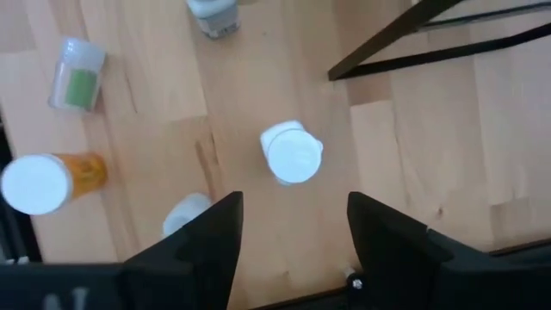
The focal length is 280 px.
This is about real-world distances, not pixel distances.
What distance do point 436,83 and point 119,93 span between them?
31.8cm

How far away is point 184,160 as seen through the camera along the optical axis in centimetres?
27.7

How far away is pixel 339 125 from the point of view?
28.6 centimetres

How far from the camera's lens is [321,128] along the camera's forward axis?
0.285 m

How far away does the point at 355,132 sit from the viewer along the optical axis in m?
0.288

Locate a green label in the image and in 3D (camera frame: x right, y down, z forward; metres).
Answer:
(77, 73), at (-0.166, -0.069, 0.234)

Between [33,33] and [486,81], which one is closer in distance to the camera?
[33,33]

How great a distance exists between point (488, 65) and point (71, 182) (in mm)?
405

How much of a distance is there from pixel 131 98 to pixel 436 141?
0.312m

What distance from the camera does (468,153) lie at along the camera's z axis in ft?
0.981

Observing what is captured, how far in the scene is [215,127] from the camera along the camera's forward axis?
0.908ft

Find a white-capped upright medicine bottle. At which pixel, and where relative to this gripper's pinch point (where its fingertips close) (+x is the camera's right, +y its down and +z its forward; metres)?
(293, 155), offset (0.002, -0.018, 0.092)

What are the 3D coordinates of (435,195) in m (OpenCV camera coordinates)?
(0.173, 0.043, 0.301)

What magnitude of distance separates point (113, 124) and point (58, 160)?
68mm

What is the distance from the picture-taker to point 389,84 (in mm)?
286

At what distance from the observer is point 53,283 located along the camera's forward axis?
0.035m

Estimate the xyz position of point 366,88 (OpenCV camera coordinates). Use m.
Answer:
(0.093, -0.068, 0.285)

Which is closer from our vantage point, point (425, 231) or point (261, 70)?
point (425, 231)
